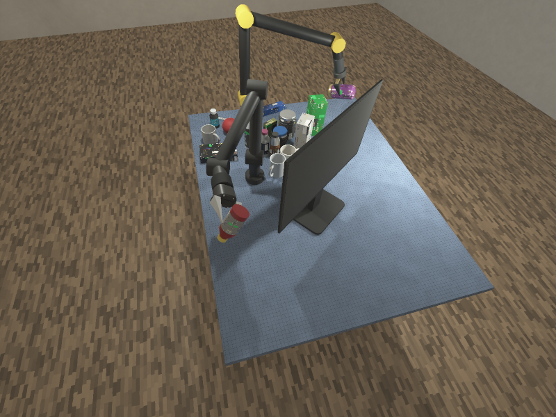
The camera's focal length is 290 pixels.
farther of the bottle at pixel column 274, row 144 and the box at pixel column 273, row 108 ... the box
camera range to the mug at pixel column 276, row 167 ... 1.3 m
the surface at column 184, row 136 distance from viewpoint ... 2.6 m
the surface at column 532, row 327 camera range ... 1.8 m
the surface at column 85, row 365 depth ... 1.5 m
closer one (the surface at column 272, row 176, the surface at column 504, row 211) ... the surface at column 272, row 176
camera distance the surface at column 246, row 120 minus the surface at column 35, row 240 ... -0.9 m
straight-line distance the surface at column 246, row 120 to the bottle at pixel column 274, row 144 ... 0.3 m
